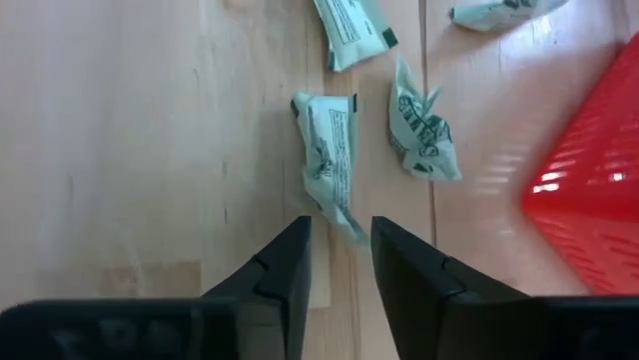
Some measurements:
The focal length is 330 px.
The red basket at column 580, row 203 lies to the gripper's right.
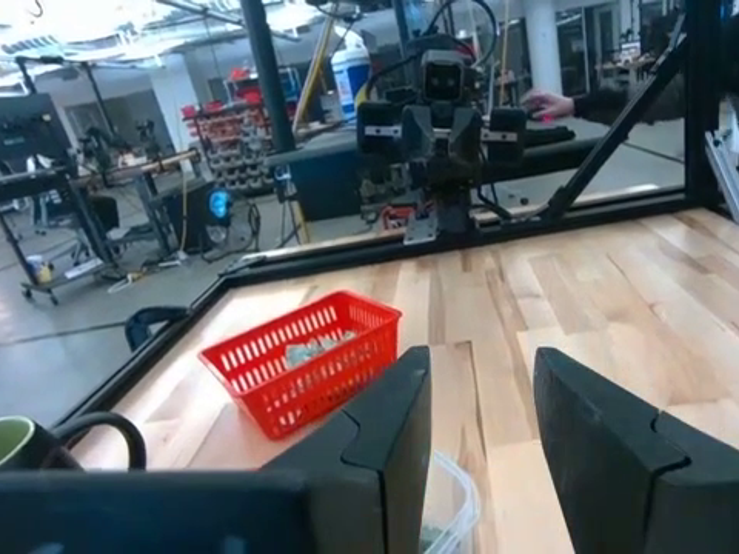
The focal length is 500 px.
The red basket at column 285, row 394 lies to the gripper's left.
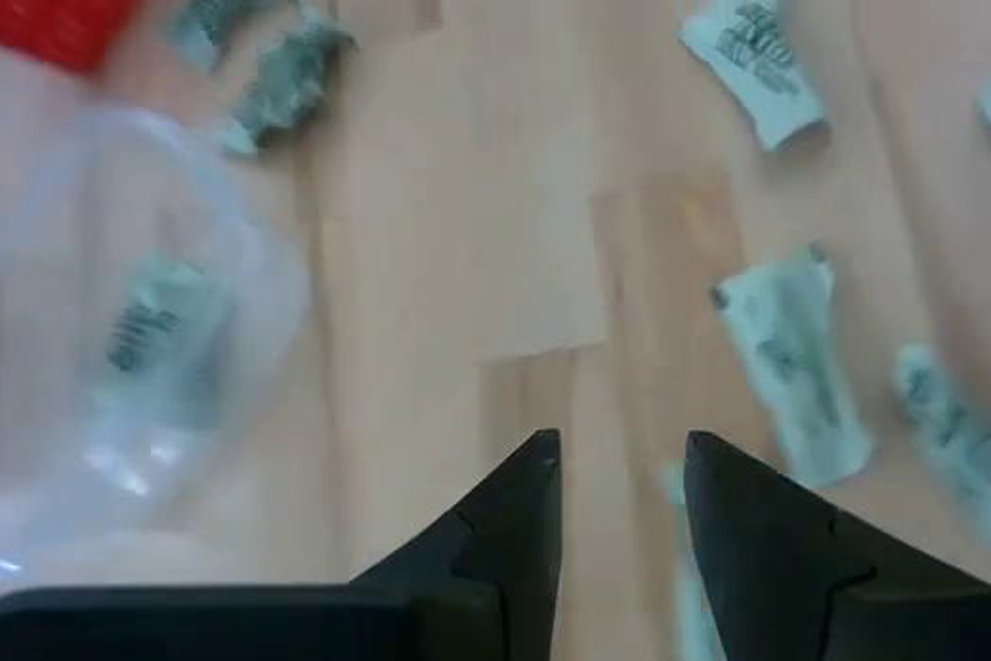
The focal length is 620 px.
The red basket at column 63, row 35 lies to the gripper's left.
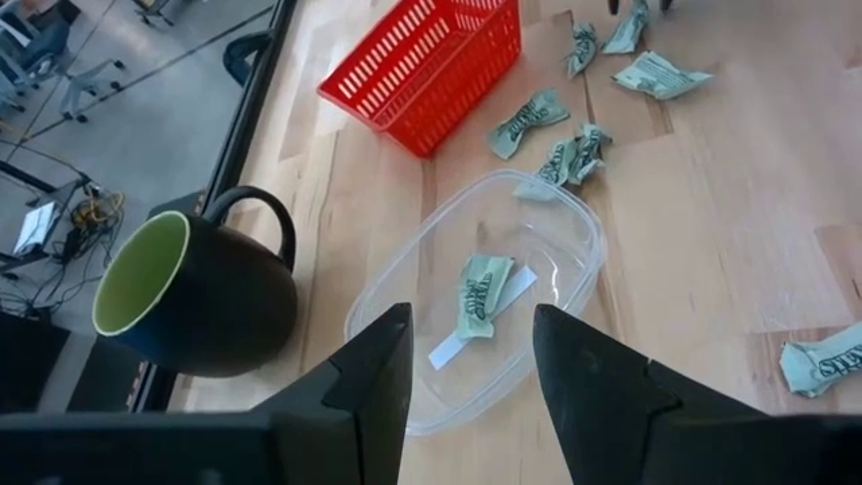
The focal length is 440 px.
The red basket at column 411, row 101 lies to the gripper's left.
